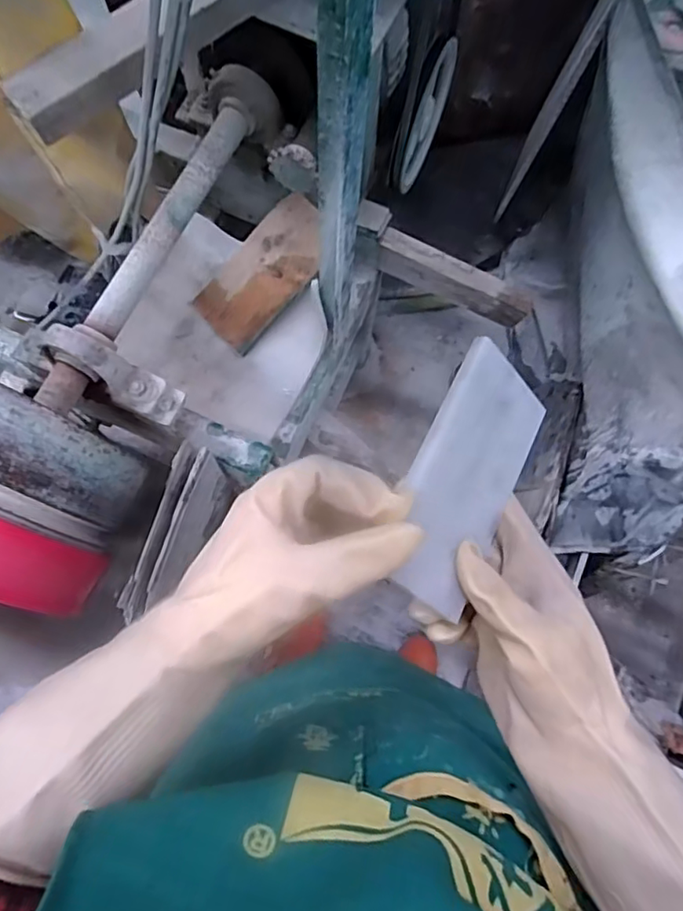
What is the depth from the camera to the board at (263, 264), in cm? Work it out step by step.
Opposite edges: (319, 214), (215, 333)
Real size across the view: about 24.9 cm
Size in pixels = sqrt((319 - 215)^2 + (333 - 214)^2) = 158 px
Focal length: about 560 px
Distance from the camera = focal length * real size / size in pixels = 560 * 24.9 / 158 = 88.3 cm
